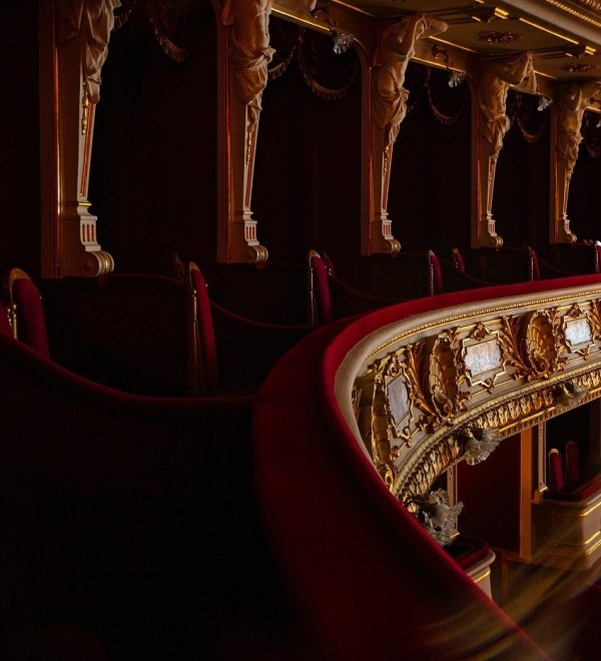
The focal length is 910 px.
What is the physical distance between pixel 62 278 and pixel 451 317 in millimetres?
1735

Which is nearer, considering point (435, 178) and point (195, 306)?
point (195, 306)

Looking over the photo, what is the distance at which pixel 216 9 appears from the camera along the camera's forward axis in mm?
5242

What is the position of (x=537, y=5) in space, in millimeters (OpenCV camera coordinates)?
(1779, -2440, 6848)

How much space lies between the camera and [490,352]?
4285 mm

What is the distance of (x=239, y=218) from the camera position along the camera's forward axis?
537 cm

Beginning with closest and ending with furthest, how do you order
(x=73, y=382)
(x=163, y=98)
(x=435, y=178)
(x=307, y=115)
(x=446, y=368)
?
(x=73, y=382), (x=446, y=368), (x=163, y=98), (x=307, y=115), (x=435, y=178)

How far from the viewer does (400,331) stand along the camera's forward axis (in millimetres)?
2668

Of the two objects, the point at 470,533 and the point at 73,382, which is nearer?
the point at 73,382

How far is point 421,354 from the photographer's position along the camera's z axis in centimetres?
341

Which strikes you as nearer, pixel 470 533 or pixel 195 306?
pixel 195 306

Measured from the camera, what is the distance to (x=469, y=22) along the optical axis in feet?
23.2

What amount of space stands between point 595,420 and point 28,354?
29.1 feet

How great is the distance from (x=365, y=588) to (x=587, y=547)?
7701 millimetres

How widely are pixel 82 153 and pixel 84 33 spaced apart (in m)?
0.53

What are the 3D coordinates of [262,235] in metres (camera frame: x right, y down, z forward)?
(-0.26, -0.65, 6.30)

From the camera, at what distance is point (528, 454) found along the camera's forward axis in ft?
25.2

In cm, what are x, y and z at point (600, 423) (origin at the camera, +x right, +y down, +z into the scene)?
(309, 95, 939)

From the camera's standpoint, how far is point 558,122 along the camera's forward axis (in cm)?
1010

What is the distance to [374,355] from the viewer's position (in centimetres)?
241

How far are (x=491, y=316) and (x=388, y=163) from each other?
3063mm

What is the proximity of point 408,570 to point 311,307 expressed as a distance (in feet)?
12.7

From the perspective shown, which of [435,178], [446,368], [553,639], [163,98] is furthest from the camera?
[435,178]
